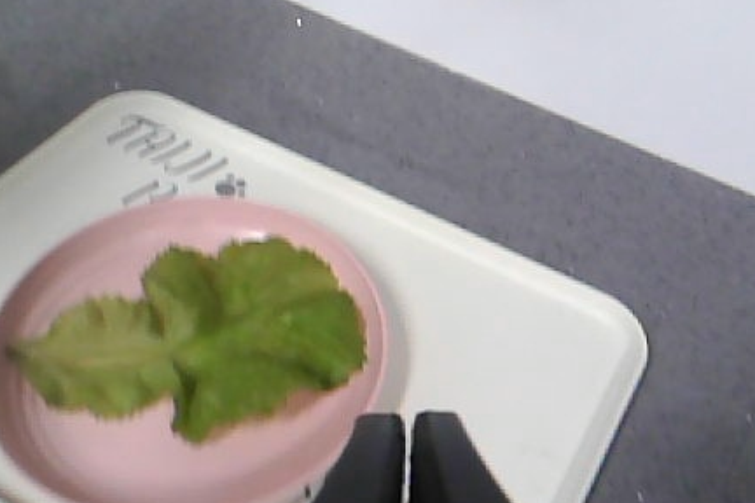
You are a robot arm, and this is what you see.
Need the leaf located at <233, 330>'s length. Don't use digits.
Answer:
Six inches
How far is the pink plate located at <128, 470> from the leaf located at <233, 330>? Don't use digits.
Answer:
Three inches
